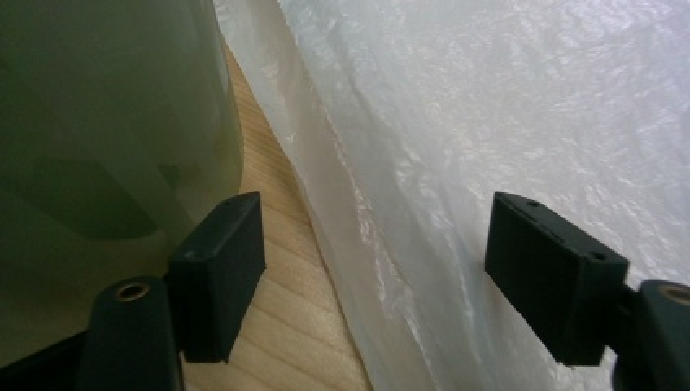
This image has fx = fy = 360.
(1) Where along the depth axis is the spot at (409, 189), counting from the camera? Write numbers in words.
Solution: Twelve centimetres
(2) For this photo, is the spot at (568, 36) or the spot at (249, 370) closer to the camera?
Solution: The spot at (249, 370)
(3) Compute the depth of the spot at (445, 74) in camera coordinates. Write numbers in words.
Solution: Sixteen centimetres
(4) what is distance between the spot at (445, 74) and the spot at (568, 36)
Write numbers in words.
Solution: Seven centimetres
